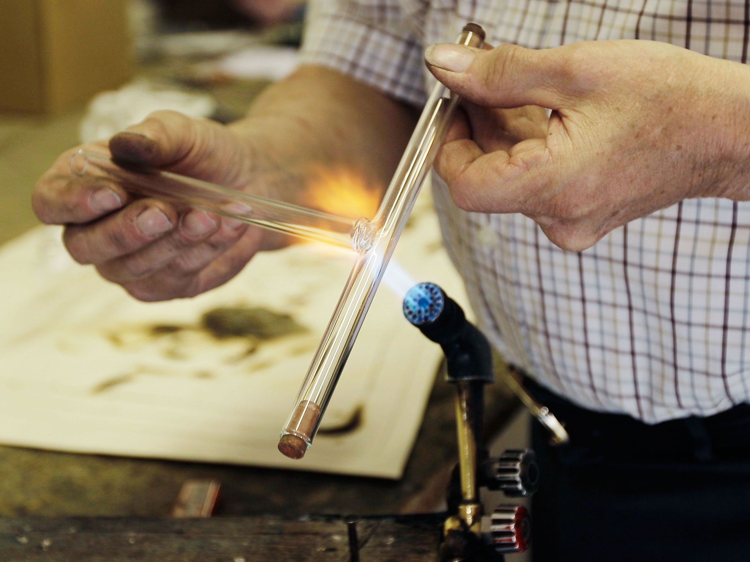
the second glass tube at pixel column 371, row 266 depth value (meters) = 0.452
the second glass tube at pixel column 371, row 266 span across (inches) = 0.5
